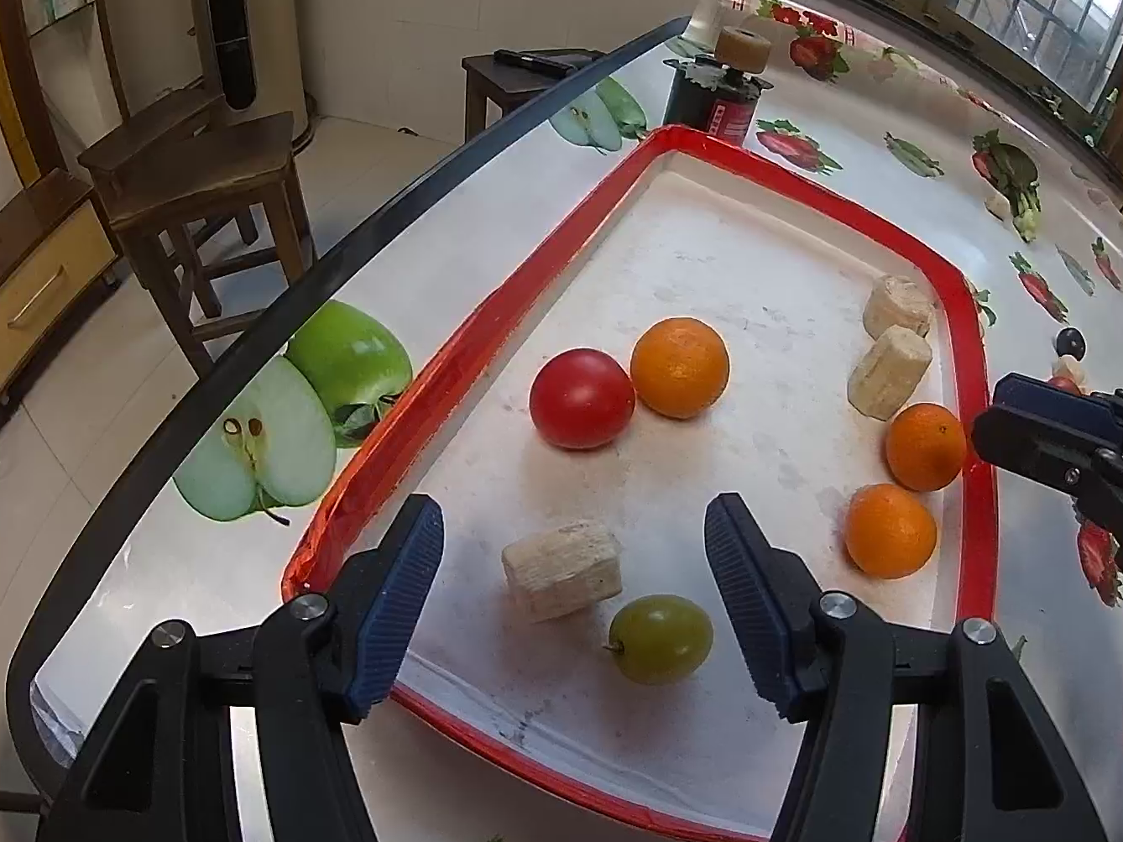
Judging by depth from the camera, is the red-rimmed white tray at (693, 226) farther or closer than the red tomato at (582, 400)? Farther
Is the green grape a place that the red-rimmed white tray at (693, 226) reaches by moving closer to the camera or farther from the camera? Closer
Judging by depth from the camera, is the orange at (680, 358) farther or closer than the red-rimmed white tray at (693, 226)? Closer
